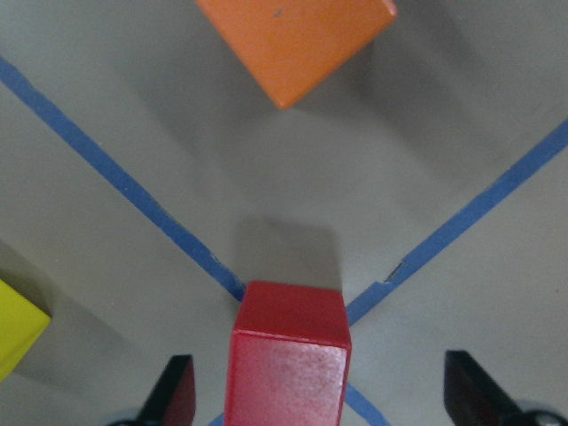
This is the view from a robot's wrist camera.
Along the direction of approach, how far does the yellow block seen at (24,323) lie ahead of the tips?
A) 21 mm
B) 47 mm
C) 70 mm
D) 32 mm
B)
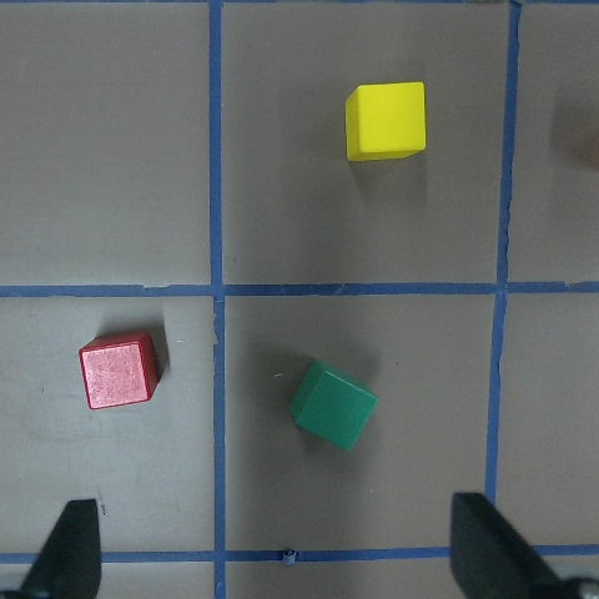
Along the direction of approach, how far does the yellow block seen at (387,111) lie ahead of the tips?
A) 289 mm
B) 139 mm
A)
